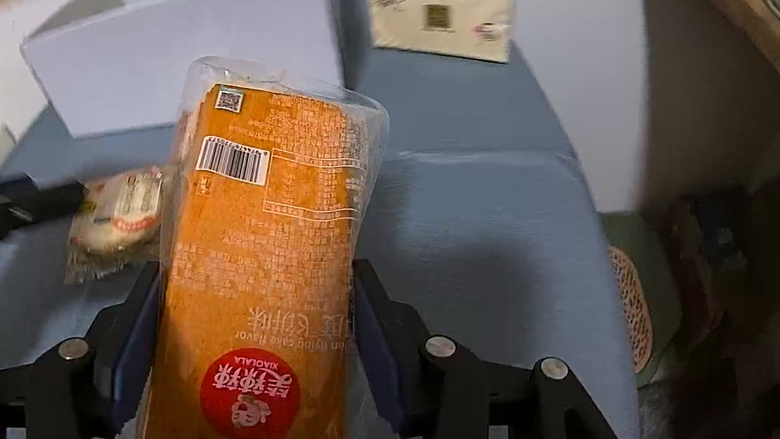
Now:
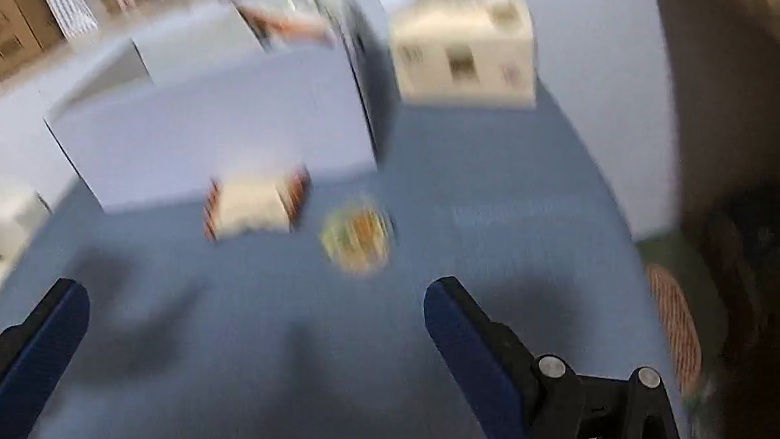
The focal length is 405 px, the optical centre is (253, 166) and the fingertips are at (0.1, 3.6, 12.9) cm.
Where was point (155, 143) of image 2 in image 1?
[125, 67]
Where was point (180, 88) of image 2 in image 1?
[149, 12]
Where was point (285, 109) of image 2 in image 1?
[255, 38]
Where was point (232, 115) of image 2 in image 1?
[202, 41]
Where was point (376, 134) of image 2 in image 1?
[346, 72]
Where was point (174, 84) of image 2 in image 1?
[143, 7]
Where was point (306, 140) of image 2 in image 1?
[273, 69]
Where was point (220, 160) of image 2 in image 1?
[187, 85]
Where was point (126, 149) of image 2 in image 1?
[96, 73]
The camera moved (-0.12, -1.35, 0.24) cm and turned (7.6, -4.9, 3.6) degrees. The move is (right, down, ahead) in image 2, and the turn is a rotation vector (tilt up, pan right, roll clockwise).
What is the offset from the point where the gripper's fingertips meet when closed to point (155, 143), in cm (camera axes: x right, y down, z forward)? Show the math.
Same point in image 1: (125, 67)
Lens distortion: too large to triangulate
Depth by eye: about 34.1 cm
Right of the camera: about -8.4 cm
Down from the camera: about -2.0 cm
From the fingertips = (right, down, depth) - fingertips = (-8.4, -2.0, 34.1) - (0.1, 3.6, 12.9) = (-8.5, -5.6, 21.2) cm
If I closed now, would that point be between the fingertips? no
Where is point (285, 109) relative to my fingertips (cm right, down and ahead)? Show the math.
Same point in image 1: (255, 38)
Lens distortion: too large to triangulate
Depth by eye: about 29.7 cm
Right of the camera = (x - centre x) * depth / focal length = (285 - 253) * 29.7 / 405 = 2.3 cm
Down from the camera = (y - centre y) * depth / focal length = (109 - 166) * 29.7 / 405 = -4.2 cm
From the fingertips = (right, down, depth) - fingertips = (2.3, -4.2, 29.7) - (0.1, 3.6, 12.9) = (2.2, -7.8, 16.8) cm
If I closed now, would that point be between the fingertips? no
